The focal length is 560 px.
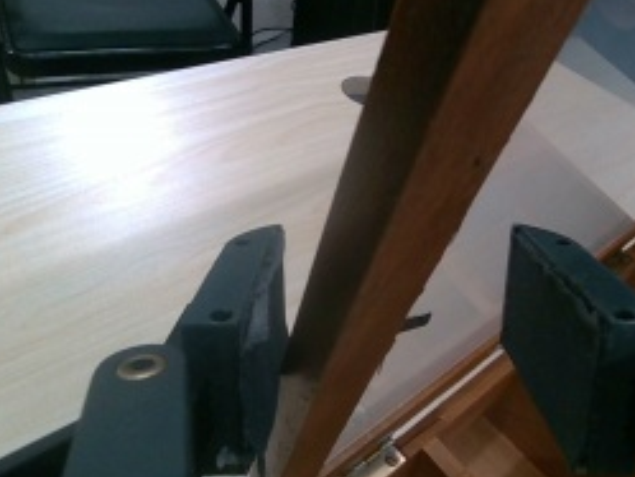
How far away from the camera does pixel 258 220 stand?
327 mm

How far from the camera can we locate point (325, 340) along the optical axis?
8.2 centimetres

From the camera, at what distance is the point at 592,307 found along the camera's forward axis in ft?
0.232

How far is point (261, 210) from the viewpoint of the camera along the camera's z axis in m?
0.333

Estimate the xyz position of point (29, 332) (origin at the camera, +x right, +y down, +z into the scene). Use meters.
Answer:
(-0.128, 0.042, 0.252)

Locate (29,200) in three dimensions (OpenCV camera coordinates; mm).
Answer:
(-157, -21, 309)

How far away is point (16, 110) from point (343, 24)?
1.244 metres

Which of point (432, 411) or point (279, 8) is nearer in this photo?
point (432, 411)

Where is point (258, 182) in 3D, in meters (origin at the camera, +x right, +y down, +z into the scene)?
(-0.037, -0.035, 0.352)

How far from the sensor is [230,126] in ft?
1.279

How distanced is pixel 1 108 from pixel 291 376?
0.350 m

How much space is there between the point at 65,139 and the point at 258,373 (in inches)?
12.51

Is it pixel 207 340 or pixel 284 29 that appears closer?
pixel 207 340

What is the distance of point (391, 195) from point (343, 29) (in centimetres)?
152.3

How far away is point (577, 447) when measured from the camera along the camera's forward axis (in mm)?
73

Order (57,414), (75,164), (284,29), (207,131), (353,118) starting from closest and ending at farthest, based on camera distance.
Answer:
(57,414), (75,164), (207,131), (353,118), (284,29)

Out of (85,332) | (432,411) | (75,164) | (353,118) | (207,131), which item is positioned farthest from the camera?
(353,118)

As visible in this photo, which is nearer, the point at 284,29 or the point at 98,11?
the point at 98,11

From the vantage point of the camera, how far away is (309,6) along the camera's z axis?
152.1 centimetres

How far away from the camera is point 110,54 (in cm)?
92.4

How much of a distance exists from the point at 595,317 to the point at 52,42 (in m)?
0.990

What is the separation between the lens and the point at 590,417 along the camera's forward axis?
0.070 meters

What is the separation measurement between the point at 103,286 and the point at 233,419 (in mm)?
223
